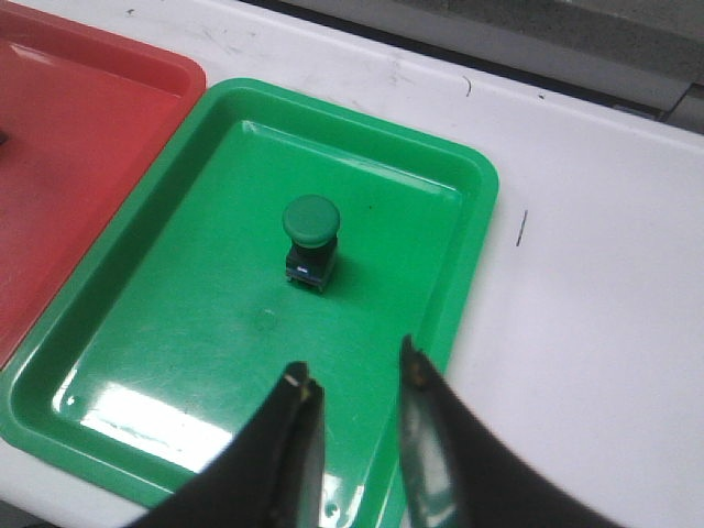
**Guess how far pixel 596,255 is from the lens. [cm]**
43.9 cm

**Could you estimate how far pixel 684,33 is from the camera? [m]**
0.435 m

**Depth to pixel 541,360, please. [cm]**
39.2 cm

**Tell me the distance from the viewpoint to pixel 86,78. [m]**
0.500 m

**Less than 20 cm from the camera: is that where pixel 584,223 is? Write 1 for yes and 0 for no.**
0

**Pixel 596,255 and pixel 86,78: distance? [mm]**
472 mm

